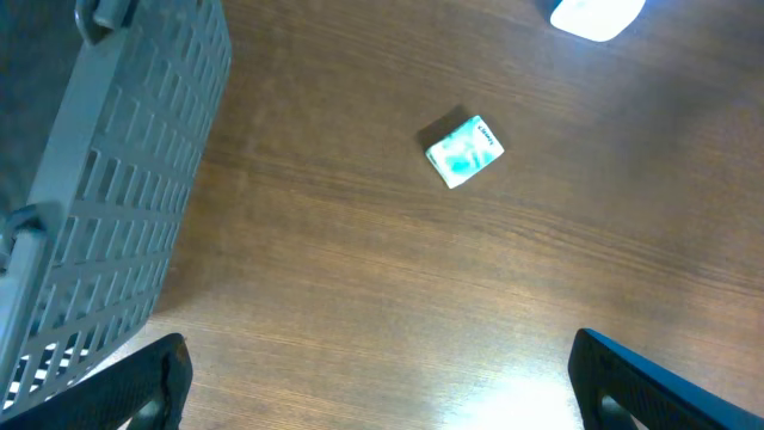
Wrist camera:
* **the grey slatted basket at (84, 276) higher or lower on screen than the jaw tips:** Higher.
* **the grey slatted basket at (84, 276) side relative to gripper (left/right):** Left.
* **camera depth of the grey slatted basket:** 23.7 cm.
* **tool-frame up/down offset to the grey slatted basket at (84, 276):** Down: 6.6 cm.
